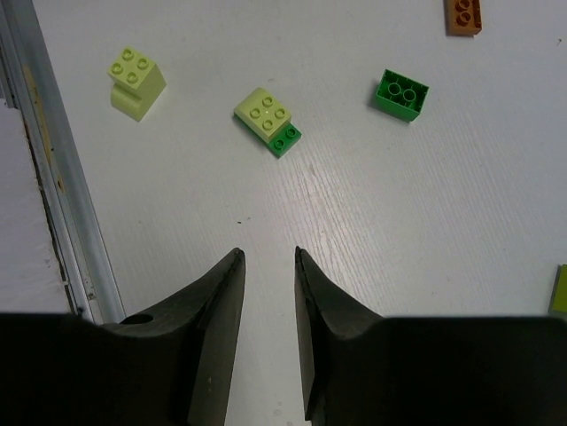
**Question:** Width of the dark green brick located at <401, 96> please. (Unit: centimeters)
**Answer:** Approx. 4.8 cm.

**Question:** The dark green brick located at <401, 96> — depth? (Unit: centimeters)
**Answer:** Approx. 34.2 cm.

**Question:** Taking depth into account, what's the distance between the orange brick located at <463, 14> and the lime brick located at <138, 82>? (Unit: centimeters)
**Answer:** Approx. 34.8 cm.

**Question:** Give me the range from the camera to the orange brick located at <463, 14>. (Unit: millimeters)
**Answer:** Approx. 375 mm.

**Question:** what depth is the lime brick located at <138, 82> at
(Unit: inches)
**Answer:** Approx. 12.1 in.

